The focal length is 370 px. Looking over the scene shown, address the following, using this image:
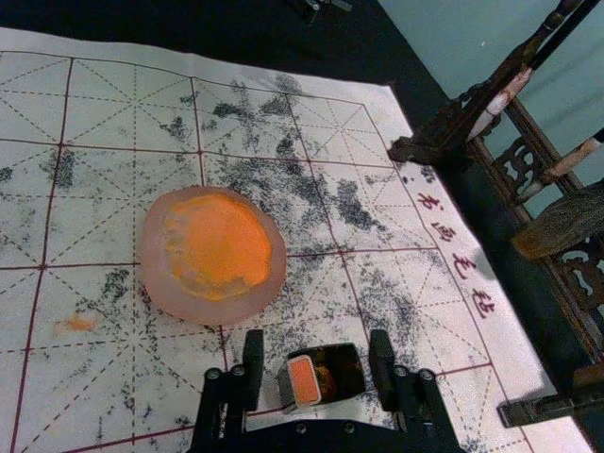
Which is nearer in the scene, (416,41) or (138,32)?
(138,32)

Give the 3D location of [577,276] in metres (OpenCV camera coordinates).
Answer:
(0.198, 0.036, 0.263)

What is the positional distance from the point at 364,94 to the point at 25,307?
0.393m

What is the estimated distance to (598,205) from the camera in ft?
0.742

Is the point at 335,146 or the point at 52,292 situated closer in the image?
the point at 52,292

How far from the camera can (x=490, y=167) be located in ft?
1.089

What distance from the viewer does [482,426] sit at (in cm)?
24.7

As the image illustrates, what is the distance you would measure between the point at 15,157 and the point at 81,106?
6.8cm

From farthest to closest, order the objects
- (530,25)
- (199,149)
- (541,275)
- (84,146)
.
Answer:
(530,25) → (541,275) → (199,149) → (84,146)

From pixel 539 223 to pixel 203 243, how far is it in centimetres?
23.3

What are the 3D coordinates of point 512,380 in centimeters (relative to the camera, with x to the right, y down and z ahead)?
(15.9, 11.5, 27.5)

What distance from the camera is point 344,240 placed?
11.95 inches

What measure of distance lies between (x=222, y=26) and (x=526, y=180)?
36.1 centimetres

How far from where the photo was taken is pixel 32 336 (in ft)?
0.636

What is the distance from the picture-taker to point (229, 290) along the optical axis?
0.231 m

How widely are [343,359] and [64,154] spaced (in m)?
0.237

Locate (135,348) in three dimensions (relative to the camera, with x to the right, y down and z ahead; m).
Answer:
(-0.092, 0.068, 0.207)

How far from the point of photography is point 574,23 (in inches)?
10.31

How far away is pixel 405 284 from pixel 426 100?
0.300 metres

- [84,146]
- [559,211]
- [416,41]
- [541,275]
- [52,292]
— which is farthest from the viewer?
[416,41]

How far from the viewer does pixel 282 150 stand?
1.122 feet

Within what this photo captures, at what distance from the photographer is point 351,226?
1.037 feet

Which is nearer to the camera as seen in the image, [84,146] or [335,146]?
[84,146]
